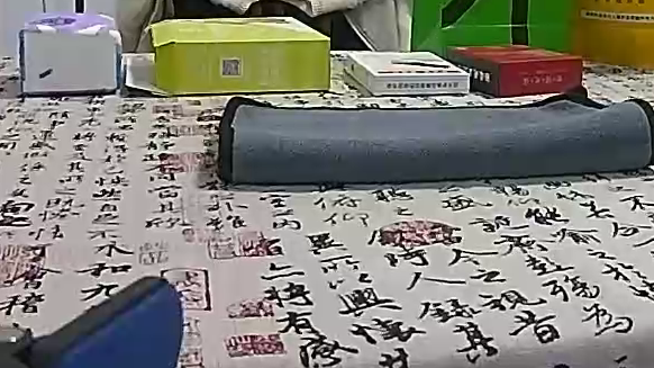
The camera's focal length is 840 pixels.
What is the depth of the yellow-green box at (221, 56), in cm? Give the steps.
Real size ~ 17.3 cm
Edge pixels: (151, 58), (330, 53)
Size in the image = sqrt((330 - 151)**2 + (58 - 53)**2) = 179 px
Depth = focal length * real size / size in the image = 840 * 17.3 / 179 = 81.2 cm
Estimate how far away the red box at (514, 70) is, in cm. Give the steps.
Real size ~ 11.9 cm
Edge pixels: (470, 72), (583, 68)
Size in the image = sqrt((583 - 470)**2 + (72 - 68)**2) = 113 px
Depth = focal length * real size / size in the image = 840 * 11.9 / 113 = 88.5 cm
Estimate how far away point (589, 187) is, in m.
0.53
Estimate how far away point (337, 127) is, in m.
0.54
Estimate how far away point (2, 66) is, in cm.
88.9
